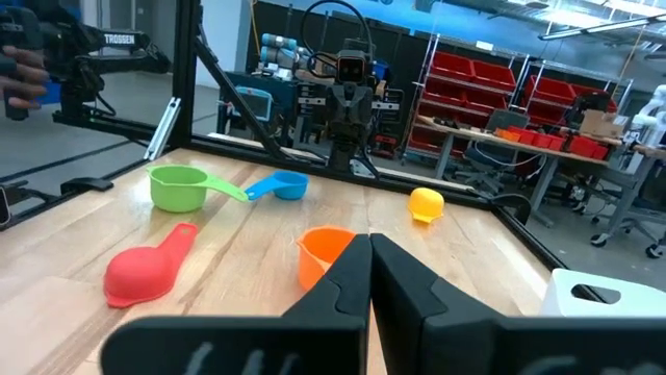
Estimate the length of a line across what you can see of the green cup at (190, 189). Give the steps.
Real size: about 11.6 cm
Endpoints: (151, 189), (239, 189)
Size in pixels = 239 - 151 = 88 px
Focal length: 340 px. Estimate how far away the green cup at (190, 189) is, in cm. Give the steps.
Distance = focal length * real size / size in pixels = 340 * 11.6 / 88 = 44.8 cm
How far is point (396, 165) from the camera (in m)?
4.04
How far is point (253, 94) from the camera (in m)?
2.58
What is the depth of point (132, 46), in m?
0.71
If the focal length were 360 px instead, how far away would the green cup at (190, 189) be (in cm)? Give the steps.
Distance = focal length * real size / size in pixels = 360 * 11.6 / 88 = 47.5 cm
